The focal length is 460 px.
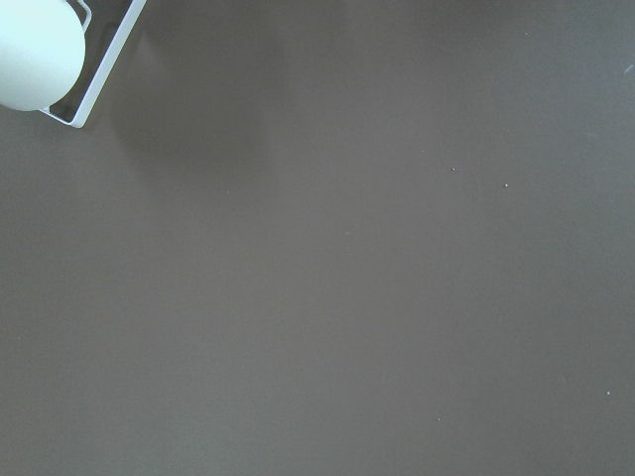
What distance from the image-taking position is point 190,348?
14.53 inches

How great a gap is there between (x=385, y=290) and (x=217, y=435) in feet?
0.586

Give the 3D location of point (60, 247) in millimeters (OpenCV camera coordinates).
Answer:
(-207, 5, 370)

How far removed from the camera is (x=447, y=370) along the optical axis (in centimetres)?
36.2

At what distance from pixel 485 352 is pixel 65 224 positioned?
34.7 cm

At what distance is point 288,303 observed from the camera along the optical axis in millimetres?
365

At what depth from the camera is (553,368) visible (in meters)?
0.359

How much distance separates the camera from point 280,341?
366 millimetres

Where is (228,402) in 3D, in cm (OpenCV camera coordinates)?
(-7.1, 12.9, 36.9)

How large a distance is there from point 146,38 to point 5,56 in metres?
0.123

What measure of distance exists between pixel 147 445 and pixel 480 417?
26.8cm

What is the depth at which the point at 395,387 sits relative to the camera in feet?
1.194

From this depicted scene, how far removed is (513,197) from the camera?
1.165 ft

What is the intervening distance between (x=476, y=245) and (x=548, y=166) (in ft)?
0.266

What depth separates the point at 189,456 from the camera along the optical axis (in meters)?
0.372

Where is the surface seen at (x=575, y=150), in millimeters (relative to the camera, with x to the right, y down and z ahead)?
(197, -69, 352)

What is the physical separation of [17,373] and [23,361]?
0.011 m

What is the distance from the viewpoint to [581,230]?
0.354 m
